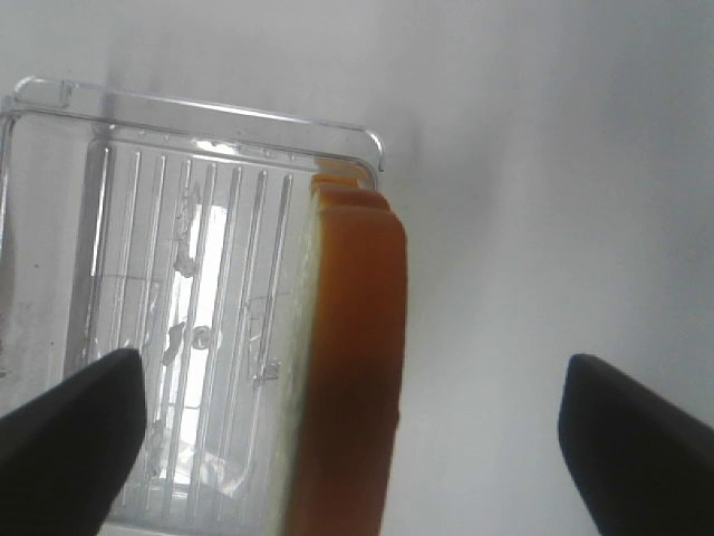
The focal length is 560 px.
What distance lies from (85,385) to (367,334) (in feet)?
0.17

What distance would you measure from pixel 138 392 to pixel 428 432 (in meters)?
0.16

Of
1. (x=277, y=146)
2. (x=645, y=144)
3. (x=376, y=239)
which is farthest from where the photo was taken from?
(x=645, y=144)

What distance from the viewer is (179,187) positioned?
23.8cm

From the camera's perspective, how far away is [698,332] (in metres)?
0.23

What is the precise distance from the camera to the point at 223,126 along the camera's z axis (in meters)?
0.20

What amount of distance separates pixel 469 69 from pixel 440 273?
84 millimetres

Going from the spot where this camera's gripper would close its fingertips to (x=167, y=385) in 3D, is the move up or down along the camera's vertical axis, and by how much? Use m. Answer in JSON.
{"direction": "down", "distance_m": 0.029}

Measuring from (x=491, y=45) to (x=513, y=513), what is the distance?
0.20 m

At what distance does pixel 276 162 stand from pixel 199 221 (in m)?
0.04

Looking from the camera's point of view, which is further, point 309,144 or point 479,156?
point 479,156

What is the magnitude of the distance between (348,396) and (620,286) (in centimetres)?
17.4

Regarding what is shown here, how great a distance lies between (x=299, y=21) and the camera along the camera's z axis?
0.746ft

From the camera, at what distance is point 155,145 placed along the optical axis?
23.6cm

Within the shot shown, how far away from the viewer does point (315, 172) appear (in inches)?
9.24

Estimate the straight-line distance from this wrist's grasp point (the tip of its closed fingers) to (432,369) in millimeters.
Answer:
127

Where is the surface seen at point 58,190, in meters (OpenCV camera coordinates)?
(-0.127, -0.025, 0.239)

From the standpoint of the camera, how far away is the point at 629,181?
0.753 ft

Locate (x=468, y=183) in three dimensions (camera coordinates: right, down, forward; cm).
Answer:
(4.6, -2.7, 23.2)

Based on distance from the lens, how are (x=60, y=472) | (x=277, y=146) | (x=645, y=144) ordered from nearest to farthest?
(x=60, y=472), (x=277, y=146), (x=645, y=144)

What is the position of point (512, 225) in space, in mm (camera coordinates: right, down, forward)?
(65, -10, 233)

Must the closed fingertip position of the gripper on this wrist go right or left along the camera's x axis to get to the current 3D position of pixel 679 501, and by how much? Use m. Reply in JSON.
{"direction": "right", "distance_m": 0.048}

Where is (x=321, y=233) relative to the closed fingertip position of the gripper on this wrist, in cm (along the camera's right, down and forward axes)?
(-0.8, -3.4, 0.0)

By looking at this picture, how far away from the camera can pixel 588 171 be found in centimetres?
23.0

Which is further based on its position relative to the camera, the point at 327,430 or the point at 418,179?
the point at 418,179

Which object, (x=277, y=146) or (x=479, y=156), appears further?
(x=479, y=156)

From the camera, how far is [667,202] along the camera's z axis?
9.06 inches
